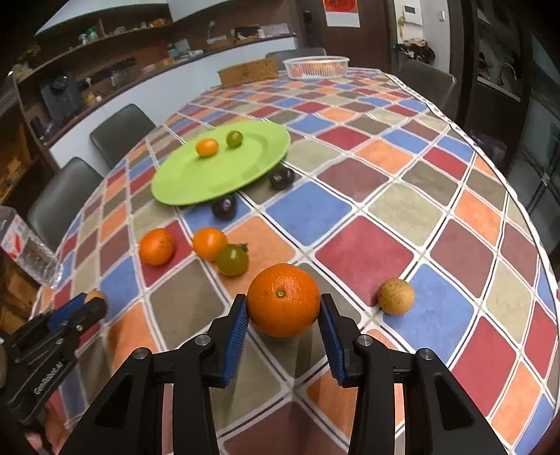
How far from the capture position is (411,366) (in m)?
0.063

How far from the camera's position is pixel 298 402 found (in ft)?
0.367

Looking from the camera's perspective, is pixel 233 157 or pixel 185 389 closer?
pixel 185 389

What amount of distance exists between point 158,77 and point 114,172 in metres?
1.144

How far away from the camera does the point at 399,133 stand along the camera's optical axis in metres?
0.289

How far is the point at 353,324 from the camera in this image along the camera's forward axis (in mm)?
90

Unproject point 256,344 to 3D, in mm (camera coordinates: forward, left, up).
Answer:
(141, 19, -74)

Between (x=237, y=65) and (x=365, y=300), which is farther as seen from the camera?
(x=237, y=65)

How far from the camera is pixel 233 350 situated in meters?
0.079

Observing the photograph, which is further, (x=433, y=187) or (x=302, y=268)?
(x=433, y=187)

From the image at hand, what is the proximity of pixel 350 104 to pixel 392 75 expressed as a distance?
470 mm

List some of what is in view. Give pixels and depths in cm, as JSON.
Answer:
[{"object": "large orange", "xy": [284, 299], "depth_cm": 10.0}]

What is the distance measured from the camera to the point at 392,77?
560 mm

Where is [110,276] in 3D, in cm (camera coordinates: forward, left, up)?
(20.4, 21.6, -4.4)

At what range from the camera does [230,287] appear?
0.173 meters

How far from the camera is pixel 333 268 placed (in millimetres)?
168

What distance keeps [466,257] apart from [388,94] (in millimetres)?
525

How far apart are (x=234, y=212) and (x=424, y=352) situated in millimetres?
198
